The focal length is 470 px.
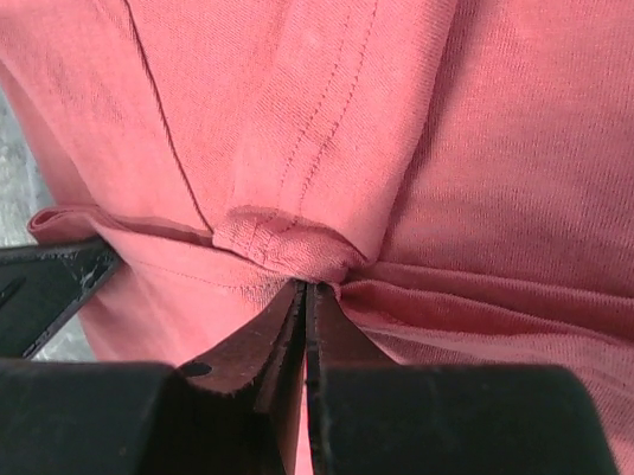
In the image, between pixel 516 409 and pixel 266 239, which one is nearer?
pixel 516 409

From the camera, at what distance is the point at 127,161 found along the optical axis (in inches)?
6.97

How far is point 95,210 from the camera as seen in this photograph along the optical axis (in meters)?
0.199

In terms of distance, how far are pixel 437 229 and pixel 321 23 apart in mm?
62

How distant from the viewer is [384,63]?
4.34 inches

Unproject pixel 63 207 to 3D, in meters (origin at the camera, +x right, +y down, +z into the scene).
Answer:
(-0.111, -0.013, 0.203)

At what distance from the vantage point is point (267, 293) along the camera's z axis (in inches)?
6.08

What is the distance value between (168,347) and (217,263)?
0.272ft

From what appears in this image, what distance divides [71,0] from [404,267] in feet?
0.466

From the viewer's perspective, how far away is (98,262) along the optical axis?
0.667ft

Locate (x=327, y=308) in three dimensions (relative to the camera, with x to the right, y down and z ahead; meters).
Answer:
(0.003, 0.017, 0.110)

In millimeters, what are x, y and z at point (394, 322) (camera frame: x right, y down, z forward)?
(23, 25, 137)

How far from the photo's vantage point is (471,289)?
0.124m

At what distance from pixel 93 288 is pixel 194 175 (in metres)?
0.082

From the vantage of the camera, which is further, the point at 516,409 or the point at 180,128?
the point at 180,128

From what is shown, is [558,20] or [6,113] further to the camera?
[6,113]

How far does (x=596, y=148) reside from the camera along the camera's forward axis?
0.100 metres

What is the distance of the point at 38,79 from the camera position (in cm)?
17.5

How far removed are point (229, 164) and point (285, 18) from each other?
51 mm

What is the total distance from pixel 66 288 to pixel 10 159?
86 mm

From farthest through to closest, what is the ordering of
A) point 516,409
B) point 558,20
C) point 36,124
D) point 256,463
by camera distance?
1. point 36,124
2. point 558,20
3. point 256,463
4. point 516,409

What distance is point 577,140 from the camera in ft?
0.333

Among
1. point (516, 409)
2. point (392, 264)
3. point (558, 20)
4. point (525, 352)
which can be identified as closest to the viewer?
point (516, 409)
